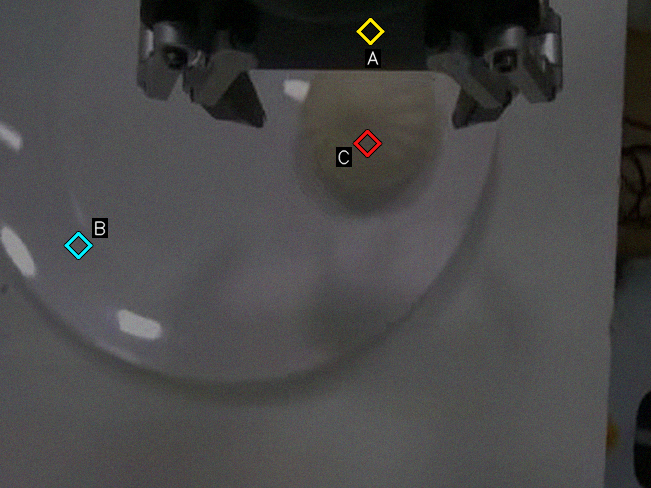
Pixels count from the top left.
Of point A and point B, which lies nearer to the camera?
Point A.

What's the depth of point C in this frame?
~31.2 cm.

